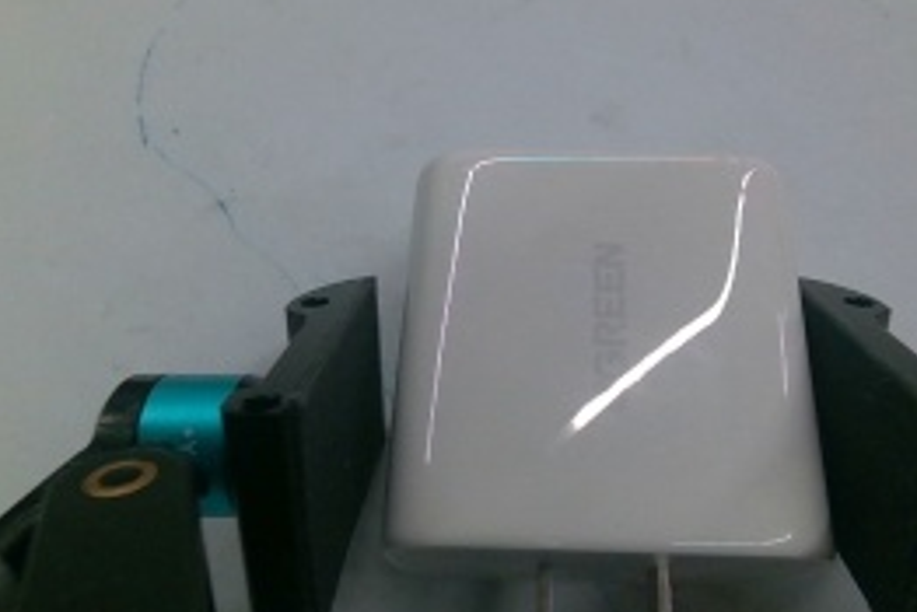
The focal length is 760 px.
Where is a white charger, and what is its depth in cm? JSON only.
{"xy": [607, 442], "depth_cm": 7.8}
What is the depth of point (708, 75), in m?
0.134
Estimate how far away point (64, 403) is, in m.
0.110
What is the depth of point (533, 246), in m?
0.086
